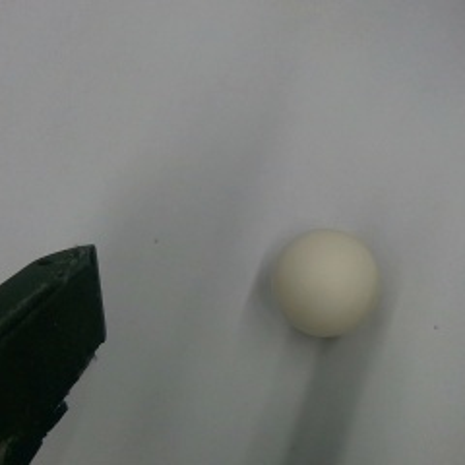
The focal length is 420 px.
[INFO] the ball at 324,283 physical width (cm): 4.0
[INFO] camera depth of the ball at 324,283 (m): 0.146
